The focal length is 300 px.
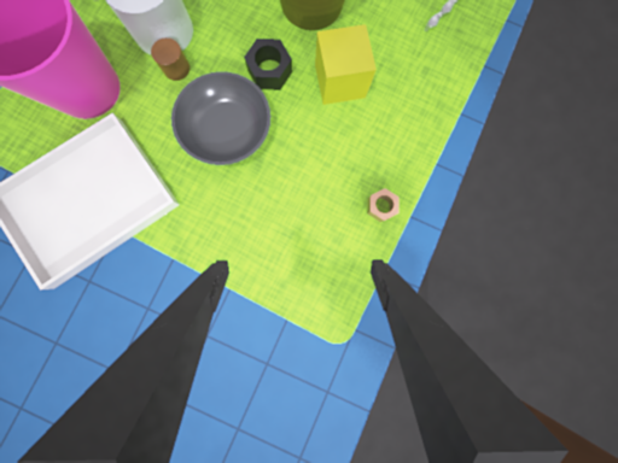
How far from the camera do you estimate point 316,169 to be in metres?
0.286

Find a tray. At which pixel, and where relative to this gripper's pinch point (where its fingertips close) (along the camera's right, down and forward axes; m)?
(81,201), offset (-0.204, -0.043, 0.139)

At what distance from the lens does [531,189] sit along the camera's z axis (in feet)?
3.632

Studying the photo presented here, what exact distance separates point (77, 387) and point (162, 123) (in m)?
0.247

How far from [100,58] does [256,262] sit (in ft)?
0.713

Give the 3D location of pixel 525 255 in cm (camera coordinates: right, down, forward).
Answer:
(78.0, 8.5, 107.7)

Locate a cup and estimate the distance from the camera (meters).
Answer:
(66,71), 0.223 meters

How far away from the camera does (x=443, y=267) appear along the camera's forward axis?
3.491 feet

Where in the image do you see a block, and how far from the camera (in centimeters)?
(344, 64), 25.4 centimeters

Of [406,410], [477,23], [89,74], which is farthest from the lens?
[406,410]

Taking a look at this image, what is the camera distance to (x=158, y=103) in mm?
290

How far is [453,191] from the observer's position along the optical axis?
288 millimetres

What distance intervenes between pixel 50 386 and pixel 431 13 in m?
0.503

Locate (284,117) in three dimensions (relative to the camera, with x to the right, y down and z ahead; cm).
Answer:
(-2.4, -11.1, 29.2)

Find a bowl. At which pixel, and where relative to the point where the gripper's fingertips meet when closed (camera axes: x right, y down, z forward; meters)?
(220,118), offset (-0.081, -0.123, 0.151)

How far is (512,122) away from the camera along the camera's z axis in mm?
1137

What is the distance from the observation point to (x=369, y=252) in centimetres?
27.8

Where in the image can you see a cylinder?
[170, 59]

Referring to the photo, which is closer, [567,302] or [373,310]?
[373,310]

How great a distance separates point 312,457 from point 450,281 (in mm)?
945

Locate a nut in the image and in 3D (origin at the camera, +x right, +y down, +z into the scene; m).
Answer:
(264, 54), at (-0.043, -0.171, 0.289)

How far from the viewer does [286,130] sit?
290mm
